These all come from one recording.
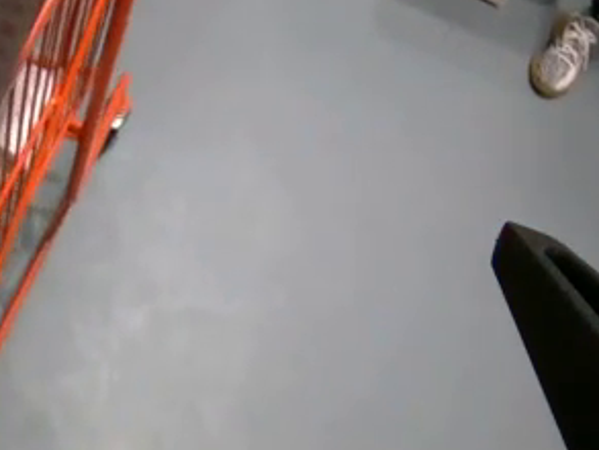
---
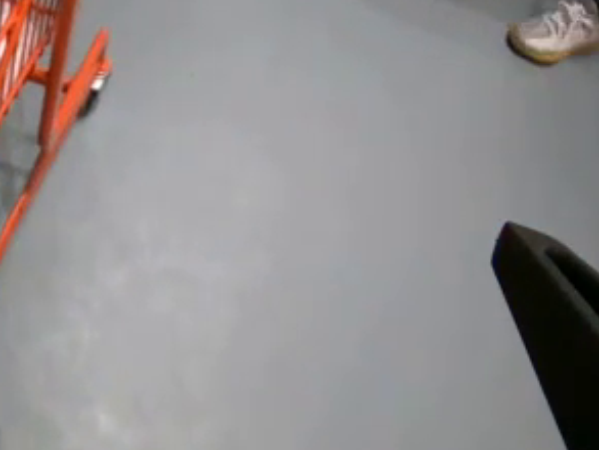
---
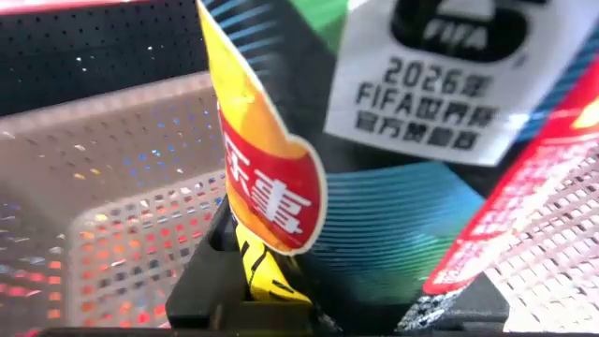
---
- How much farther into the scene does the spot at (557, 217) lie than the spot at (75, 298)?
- 4.1 cm
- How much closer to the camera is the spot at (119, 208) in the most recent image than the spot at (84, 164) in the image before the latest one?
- 84.6 cm
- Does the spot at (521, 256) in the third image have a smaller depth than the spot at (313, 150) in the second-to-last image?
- yes
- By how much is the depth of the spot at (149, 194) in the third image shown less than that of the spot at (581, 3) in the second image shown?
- 140.1 cm
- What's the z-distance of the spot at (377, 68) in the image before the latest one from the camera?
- 140.3 cm
